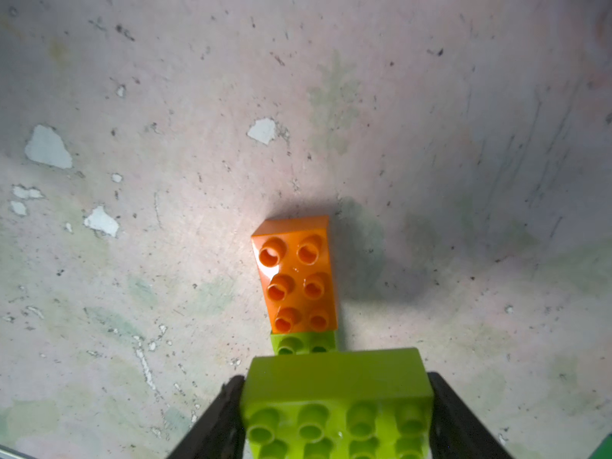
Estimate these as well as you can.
If you convert top-origin pixel y to y-up coordinates using y' = height - y, which has the larger y', the orange brick at <288, 243> or the green brick at <324, 405>?
Answer:
The orange brick.
To drag a selection box from the center of the green brick at <324, 405> to the center of the orange brick at <288, 243> in top-origin pixel coordinates, would the y displacement be positive or negative?
Answer:
Negative.
